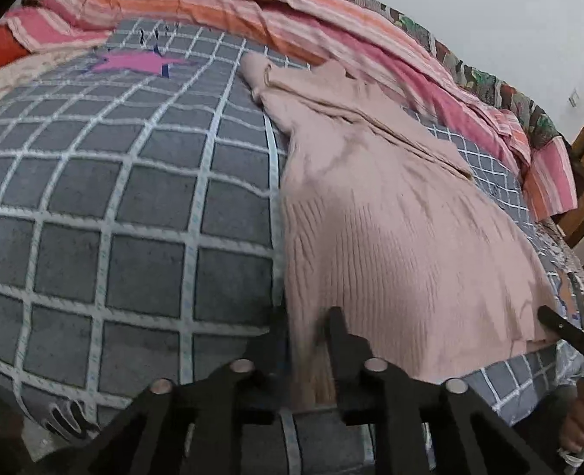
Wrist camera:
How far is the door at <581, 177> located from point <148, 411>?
Door not visible
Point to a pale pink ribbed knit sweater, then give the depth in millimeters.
<398, 224>, 151 millimetres
